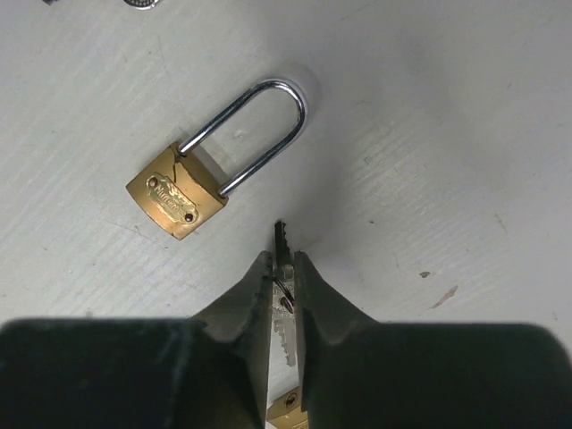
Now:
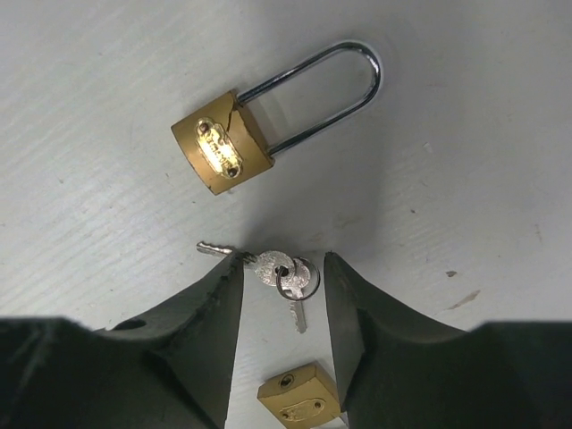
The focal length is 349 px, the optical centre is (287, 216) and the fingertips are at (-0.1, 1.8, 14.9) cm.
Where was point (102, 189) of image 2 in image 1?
[82, 249]
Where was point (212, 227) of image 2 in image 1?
[189, 266]
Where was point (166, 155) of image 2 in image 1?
[132, 209]
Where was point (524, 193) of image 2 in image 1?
[474, 187]
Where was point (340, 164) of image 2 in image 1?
[290, 190]
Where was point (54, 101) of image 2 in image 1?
[24, 179]
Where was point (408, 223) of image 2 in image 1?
[370, 234]
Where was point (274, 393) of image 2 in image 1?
[281, 414]
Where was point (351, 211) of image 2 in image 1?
[313, 231]
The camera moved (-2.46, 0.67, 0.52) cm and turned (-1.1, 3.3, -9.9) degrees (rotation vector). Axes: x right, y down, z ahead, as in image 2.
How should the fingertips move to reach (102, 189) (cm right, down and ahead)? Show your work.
Match in image 1: (82, 249)
Lens distortion: small
Corrected for the turn = (82, 249) rotated by (1.1, -3.3, 9.9) degrees = (52, 205)
Parallax in x = 52 − 102 = -50 px
Pixels from centre = 52 − 287 = -235 px
Depth = (focal length × move right − pixels from centre × move ahead) / parallax = (349 × (-2.46) − (-235) × 0.52) / (-50) = (-858.54 − (-122.2)) / (-50) = -736.34 / (-50) = 14.7 cm
Right of the camera = (x − centre x) × depth / focal length = (102 − 287) × 14.7 / 349 = -7.8 cm
Down from the camera = (y − centre y) × depth / focal length = (189 − 216) × 14.7 / 349 = -1.1 cm
Offset = (right, down, depth) − fingertips = (-7.8, -1.1, 14.7) − (-0.1, 1.8, 14.9) = (-7.7, -2.9, -0.2) cm
Would the fingertips close on that exact spot? no
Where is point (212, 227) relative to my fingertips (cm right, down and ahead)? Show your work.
Match in image 1: (189, 266)
Lens distortion: small
Corrected for the turn = (189, 266) rotated by (1.1, -3.3, 9.9) degrees = (161, 240)
Parallax in x = 161 − 212 = -51 px
Pixels from centre = 161 − 287 = -126 px
Depth = (focal length × move right − pixels from centre × move ahead) / parallax = (349 × (-2.46) − (-126) × 0.52) / (-51) = (-858.54 − (-65.52)) / (-51) = -793.02 / (-51) = 15.5 cm
Right of the camera = (x − centre x) × depth / focal length = (212 − 287) × 15.5 / 349 = -3.3 cm
Down from the camera = (y − centre y) × depth / focal length = (227 − 216) × 15.5 / 349 = 0.5 cm
Offset = (right, down, depth) − fingertips = (-3.3, 0.5, 15.5) − (-0.1, 1.8, 14.9) = (-3.2, -1.3, 0.6) cm
Would the fingertips close on that exact spot? maybe
